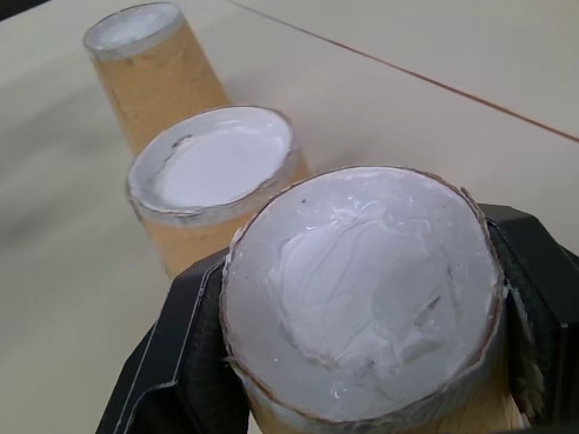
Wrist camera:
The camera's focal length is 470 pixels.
Operator: Which has the larger distance to the camera, pixel <334, 241> or pixel <178, 108>?
Robot: For pixel <334, 241> versus pixel <178, 108>, the deeper object is pixel <178, 108>.
Operator: Can you measure the held cup at <363, 293> to pixel <200, 365>?
Robot: From the held cup at <363, 293> to pixel <200, 365> it is 2.6 cm.
Operator: Determine the distance from pixel <104, 64> to pixel <359, 408>.
Robot: The 3D distance between pixel <104, 64> and pixel <359, 408> comes to 22.2 cm.
